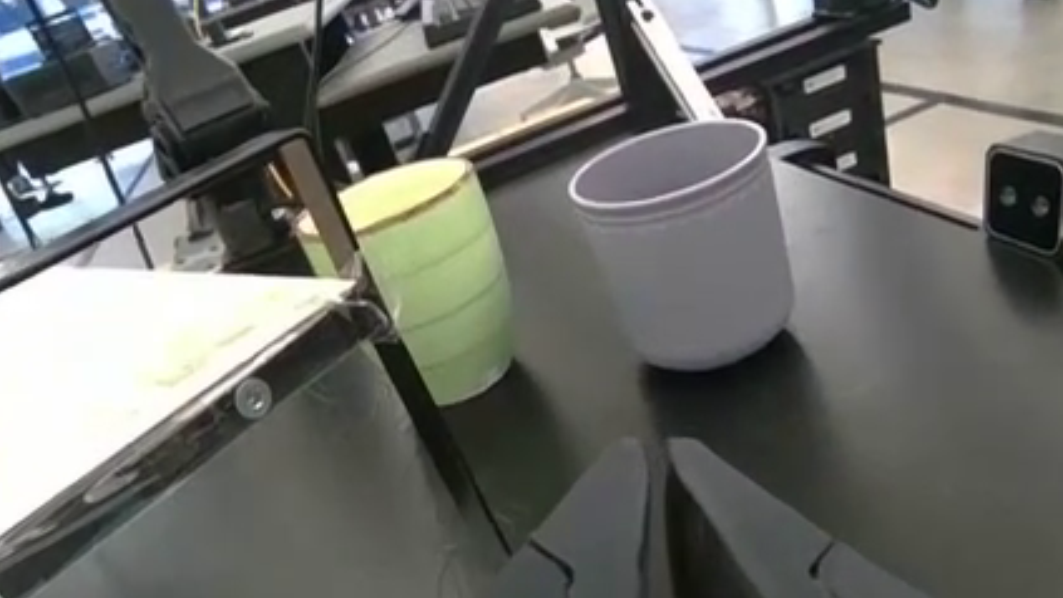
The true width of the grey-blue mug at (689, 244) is 8 cm.
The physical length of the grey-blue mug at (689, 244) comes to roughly 11 cm.
